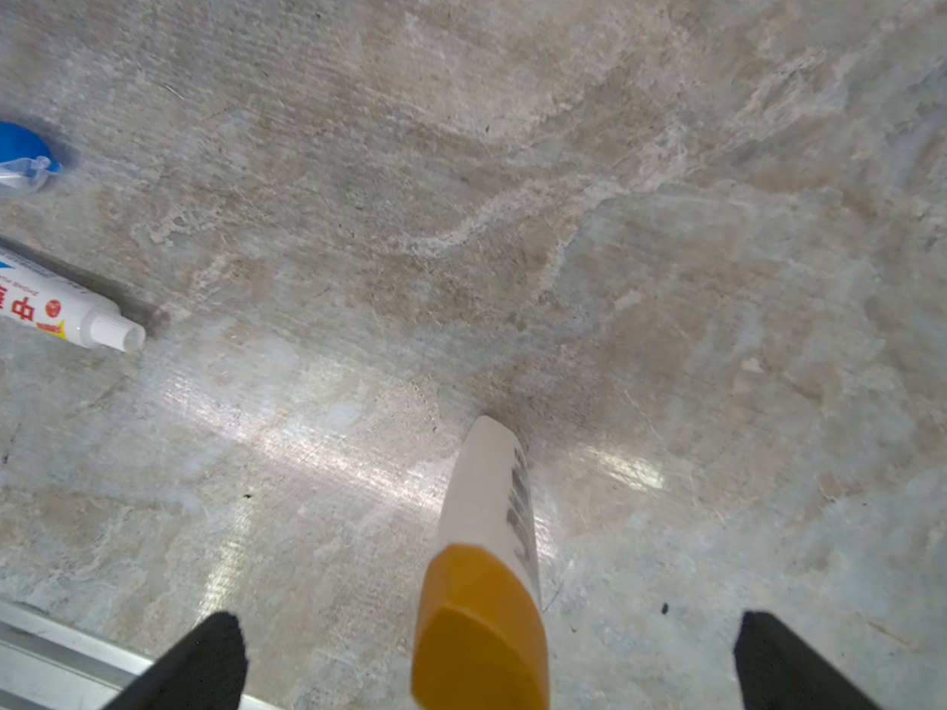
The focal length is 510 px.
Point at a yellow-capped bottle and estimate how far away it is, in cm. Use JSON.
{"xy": [478, 672], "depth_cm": 9.3}
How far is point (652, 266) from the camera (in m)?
0.202
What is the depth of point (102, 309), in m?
0.194
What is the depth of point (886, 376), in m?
0.206
